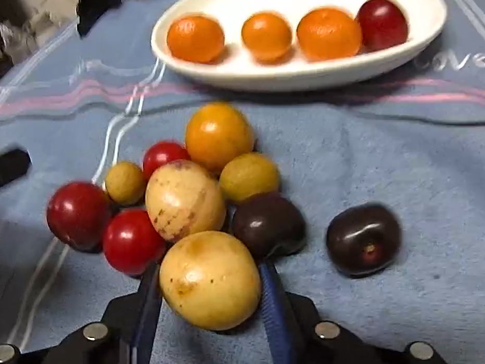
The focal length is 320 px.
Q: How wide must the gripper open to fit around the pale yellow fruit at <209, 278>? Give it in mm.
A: 34
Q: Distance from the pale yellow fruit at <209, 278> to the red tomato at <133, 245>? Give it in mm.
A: 52
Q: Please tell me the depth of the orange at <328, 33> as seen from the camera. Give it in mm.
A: 173
